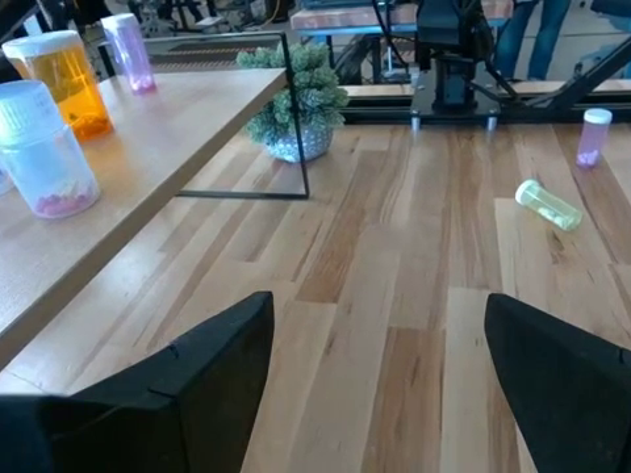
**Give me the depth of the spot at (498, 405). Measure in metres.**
0.261

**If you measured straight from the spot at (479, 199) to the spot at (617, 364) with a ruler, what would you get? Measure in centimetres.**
41.1

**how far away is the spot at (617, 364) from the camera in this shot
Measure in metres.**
0.065

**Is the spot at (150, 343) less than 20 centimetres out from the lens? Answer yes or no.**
no

